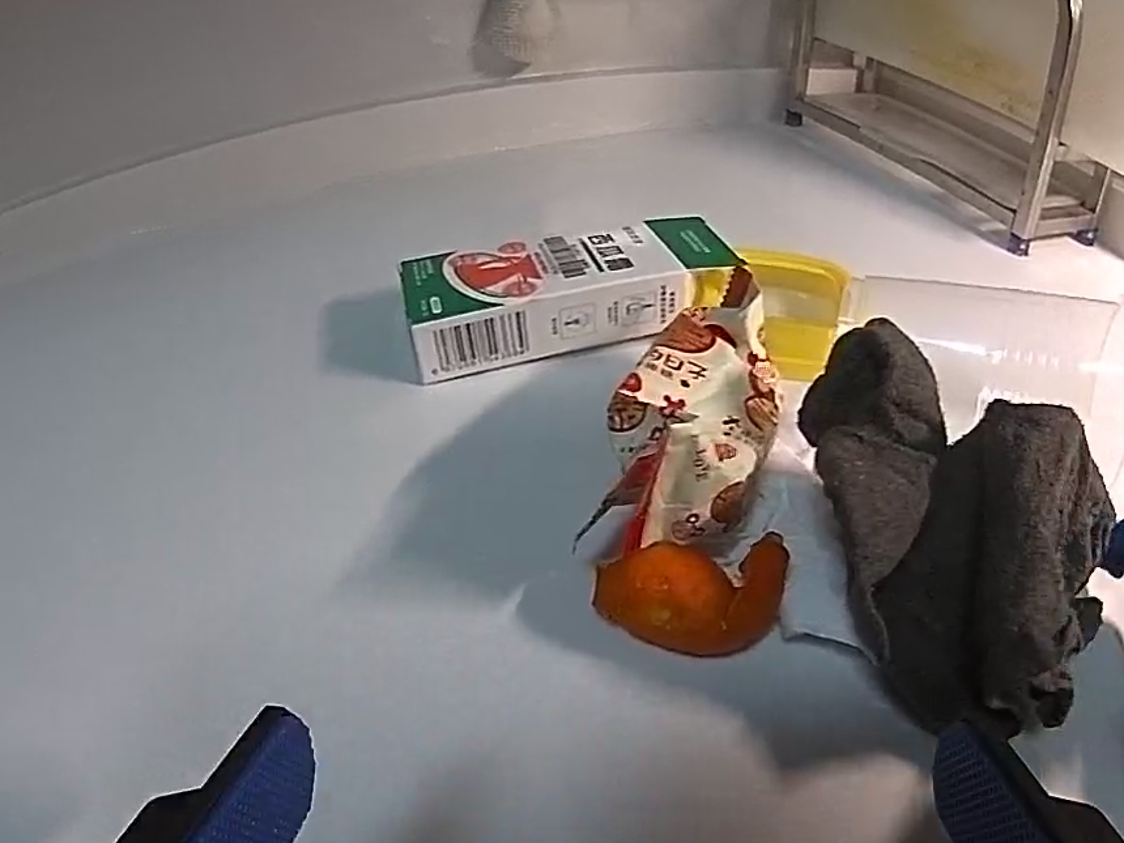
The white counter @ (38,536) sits 0.212 meters from the camera.
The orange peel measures 0.027 meters across.
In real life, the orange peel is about 0.046 meters long.
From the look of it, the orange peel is 0.184 meters from the camera.
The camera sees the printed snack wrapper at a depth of 0.178 meters.
